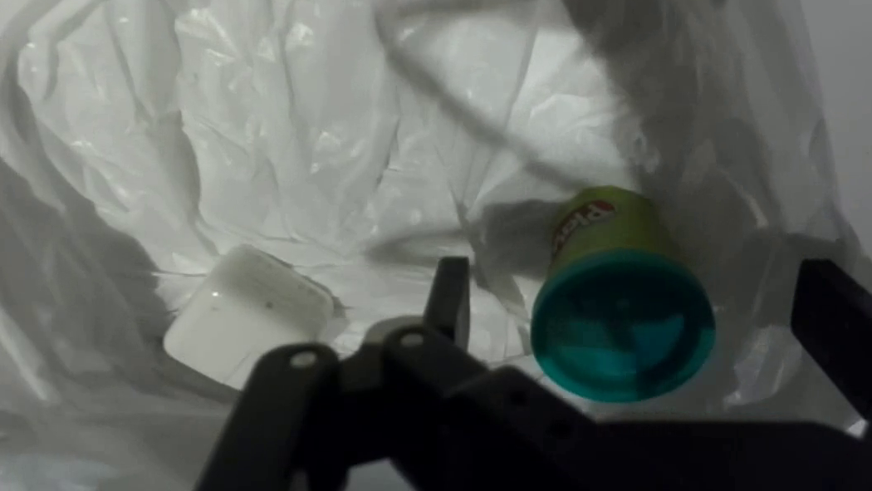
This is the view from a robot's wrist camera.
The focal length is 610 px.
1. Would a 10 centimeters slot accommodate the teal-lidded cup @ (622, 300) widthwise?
Yep
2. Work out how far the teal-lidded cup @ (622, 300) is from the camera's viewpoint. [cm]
17.4
